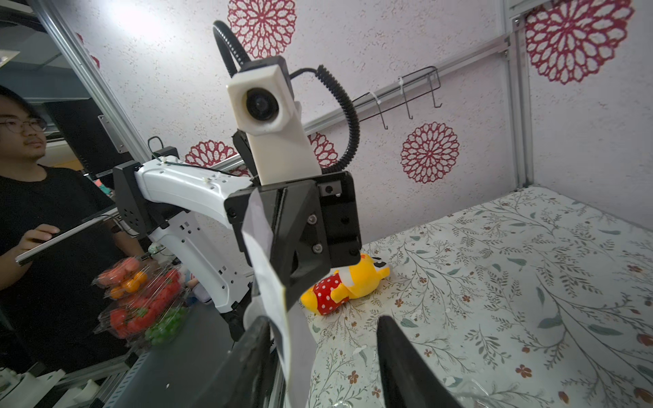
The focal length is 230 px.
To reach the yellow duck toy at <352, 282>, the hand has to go right.
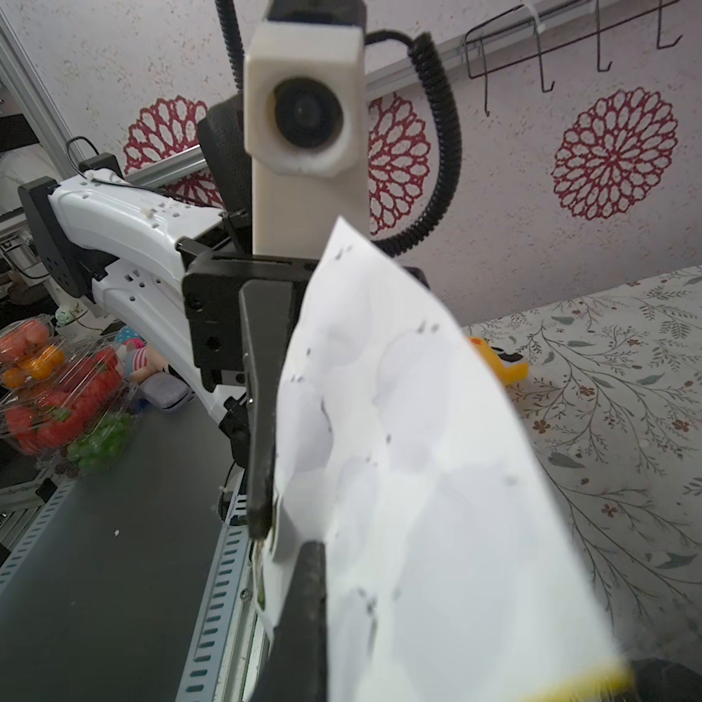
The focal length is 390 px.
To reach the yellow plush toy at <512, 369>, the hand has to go right.
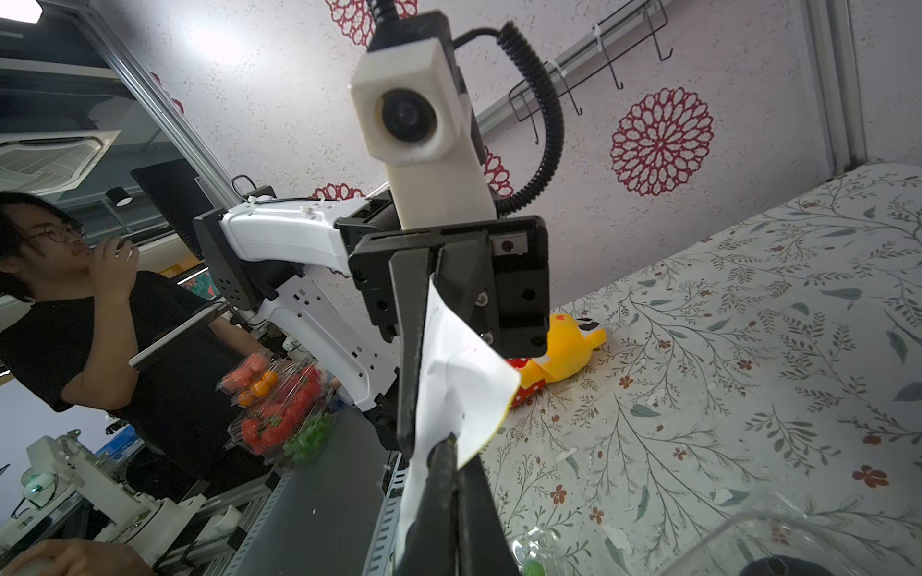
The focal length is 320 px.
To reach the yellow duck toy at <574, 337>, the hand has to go right.
